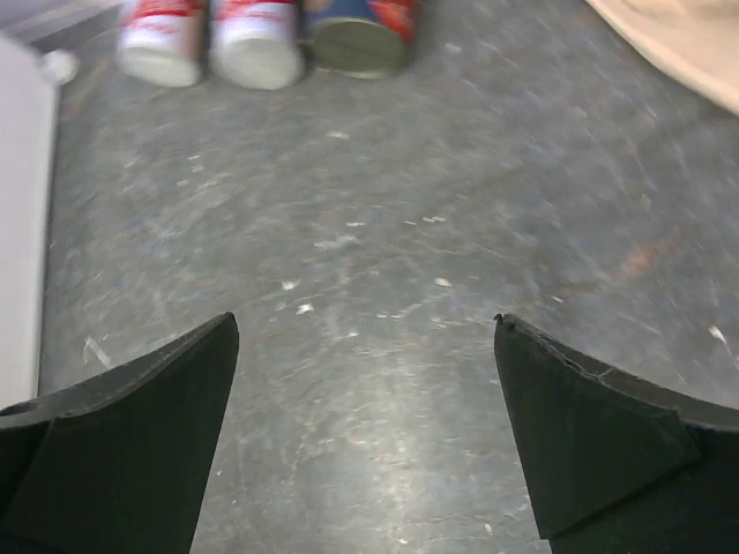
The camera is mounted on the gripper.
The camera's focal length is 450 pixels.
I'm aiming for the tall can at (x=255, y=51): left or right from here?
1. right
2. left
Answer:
2.
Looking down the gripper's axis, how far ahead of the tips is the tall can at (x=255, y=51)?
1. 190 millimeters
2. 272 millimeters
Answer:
2.
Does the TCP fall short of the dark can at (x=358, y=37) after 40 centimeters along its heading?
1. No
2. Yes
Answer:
1.
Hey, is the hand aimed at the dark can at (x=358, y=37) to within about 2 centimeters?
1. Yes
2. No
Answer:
1.
